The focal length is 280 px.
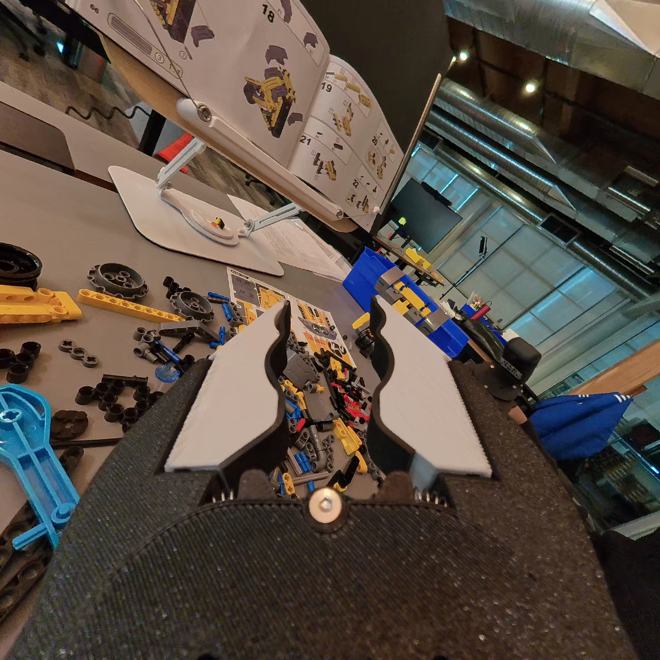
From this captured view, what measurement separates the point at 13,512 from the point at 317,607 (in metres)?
0.15

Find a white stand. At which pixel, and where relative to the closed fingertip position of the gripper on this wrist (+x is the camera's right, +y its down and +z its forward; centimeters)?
[200,218], offset (-18.2, -14.3, 23.6)

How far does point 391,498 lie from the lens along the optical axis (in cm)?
5.6

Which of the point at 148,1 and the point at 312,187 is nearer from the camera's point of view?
the point at 148,1

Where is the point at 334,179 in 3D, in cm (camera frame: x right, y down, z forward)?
(0.5, -18.9, 34.9)

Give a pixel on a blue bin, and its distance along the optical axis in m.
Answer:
(366,276), 0.626 m

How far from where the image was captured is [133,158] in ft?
1.37

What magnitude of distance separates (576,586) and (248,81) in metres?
0.36

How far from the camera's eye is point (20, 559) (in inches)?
4.18

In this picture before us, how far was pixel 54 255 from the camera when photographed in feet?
0.70

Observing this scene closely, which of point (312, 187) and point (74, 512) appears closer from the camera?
point (74, 512)

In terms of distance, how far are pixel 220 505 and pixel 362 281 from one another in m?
0.61

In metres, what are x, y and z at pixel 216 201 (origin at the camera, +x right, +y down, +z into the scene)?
(-0.210, -0.237, 0.511)

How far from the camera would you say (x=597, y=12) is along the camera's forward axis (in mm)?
1808

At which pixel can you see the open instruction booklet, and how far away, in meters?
(285, 89), 0.278 meters

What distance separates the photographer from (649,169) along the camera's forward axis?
124.97 inches

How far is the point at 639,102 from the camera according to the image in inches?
104.72

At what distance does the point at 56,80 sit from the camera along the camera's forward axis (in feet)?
7.19

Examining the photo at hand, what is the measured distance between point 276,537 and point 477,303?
9.263 ft
